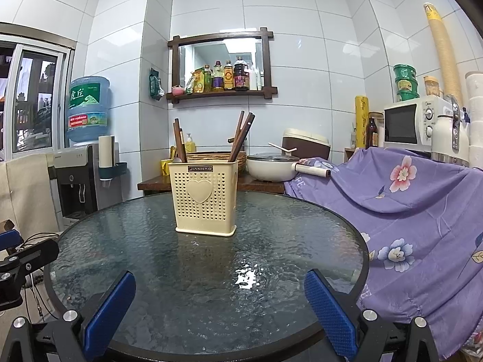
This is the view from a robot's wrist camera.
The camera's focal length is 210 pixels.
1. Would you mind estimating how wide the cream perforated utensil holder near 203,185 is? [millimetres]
I'd estimate 134 millimetres.
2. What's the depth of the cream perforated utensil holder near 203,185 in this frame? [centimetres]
I'd estimate 42.3 centimetres.
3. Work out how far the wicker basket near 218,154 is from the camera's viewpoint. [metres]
Depth: 1.038 metres.
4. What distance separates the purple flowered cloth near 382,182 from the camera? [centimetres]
It's roughly 72.3 centimetres from the lens.
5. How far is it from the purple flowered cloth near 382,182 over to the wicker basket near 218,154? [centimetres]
It's about 80.5 centimetres.
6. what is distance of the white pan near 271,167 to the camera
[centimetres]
Looks like 97.5 centimetres.
